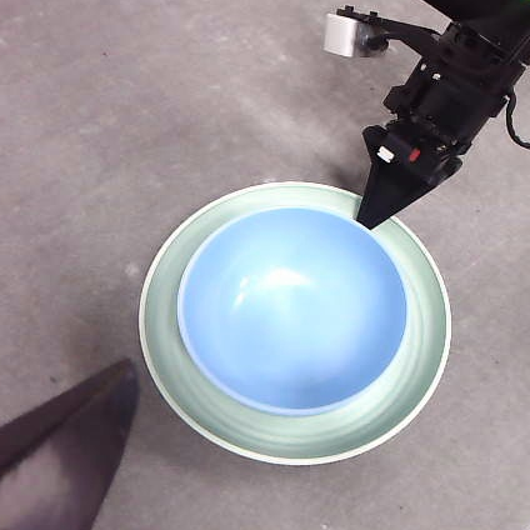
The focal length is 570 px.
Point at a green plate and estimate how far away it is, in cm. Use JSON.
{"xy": [360, 425], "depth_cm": 33.7}
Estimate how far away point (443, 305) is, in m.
0.376
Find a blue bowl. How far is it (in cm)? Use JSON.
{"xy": [291, 309], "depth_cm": 38.7}
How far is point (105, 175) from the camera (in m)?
0.433
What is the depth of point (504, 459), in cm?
36.0
